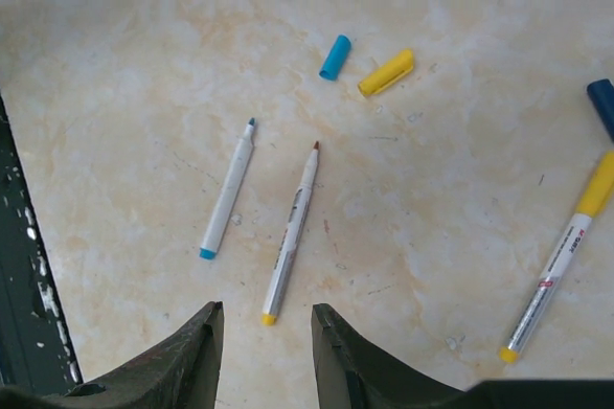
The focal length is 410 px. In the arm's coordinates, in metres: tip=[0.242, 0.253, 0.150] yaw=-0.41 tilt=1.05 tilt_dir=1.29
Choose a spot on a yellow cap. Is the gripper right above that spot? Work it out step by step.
Yellow cap: at (401, 65)
Going straight down, the gripper lands at: (315, 316)
Error right in the picture ≈ 0.063 m
Error up in the picture ≈ 0.172 m
Picture right, in the arm's axes = (cos(yaw), sin(yaw)) = (cos(-0.41), sin(-0.41)) = (0.917, -0.399)
Picture up, in the arm's axes = (-sin(yaw), cos(yaw)) = (0.399, 0.917)
Move = error right * picture right + error up * picture up = 0.063 * (0.917, -0.399) + 0.172 * (0.399, 0.917) = (0.126, 0.133) m
Target = tip + move = (0.242, 0.253) + (0.126, 0.133) = (0.368, 0.386) m
Distance to move = sqrt(0.126^2 + 0.133^2) = 0.183 m
Lined up (within 0.02 m)? 0.183 >= 0.02, so no
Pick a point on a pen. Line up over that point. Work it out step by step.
Pen: at (301, 203)
Going straight down, the gripper lands at: (315, 316)
Error right in the picture ≈ -0.008 m
Error up in the picture ≈ 0.078 m
Picture right, in the arm's axes = (cos(yaw), sin(yaw)) = (cos(-0.41), sin(-0.41)) = (0.917, -0.399)
Picture up, in the arm's axes = (-sin(yaw), cos(yaw)) = (0.399, 0.917)
Move = error right * picture right + error up * picture up = -0.008 * (0.917, -0.399) + 0.078 * (0.399, 0.917) = (0.024, 0.075) m
Target = tip + move = (0.242, 0.253) + (0.024, 0.075) = (0.266, 0.328) m
Distance to move = sqrt(0.024^2 + 0.075^2) = 0.079 m
Lined up already (within 0.02 m)? 0.079 >= 0.02, so no
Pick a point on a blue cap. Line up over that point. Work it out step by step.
Blue cap: at (334, 63)
Going straight down, the gripper lands at: (315, 316)
Error right in the picture ≈ 0.017 m
Error up in the picture ≈ 0.182 m
Picture right, in the arm's axes = (cos(yaw), sin(yaw)) = (cos(-0.41), sin(-0.41)) = (0.917, -0.399)
Picture up, in the arm's axes = (-sin(yaw), cos(yaw)) = (0.399, 0.917)
Move = error right * picture right + error up * picture up = 0.017 * (0.917, -0.399) + 0.182 * (0.399, 0.917) = (0.088, 0.160) m
Target = tip + move = (0.242, 0.253) + (0.088, 0.160) = (0.330, 0.413) m
Distance to move = sqrt(0.088^2 + 0.160^2) = 0.183 m
Lined up already (within 0.02 m)? 0.183 >= 0.02, so no
